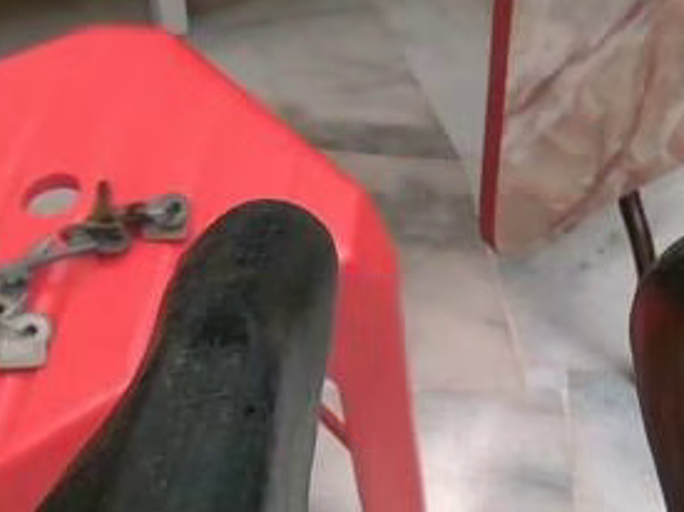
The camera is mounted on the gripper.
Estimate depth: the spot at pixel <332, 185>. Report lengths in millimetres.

535 millimetres

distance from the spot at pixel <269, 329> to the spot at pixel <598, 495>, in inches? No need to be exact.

34 inches

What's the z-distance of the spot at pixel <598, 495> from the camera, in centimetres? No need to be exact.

89 centimetres

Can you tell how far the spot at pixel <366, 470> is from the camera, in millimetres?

622 millimetres

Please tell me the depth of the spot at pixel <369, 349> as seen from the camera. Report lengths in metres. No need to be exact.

0.55 metres

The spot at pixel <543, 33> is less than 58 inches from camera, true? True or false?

true

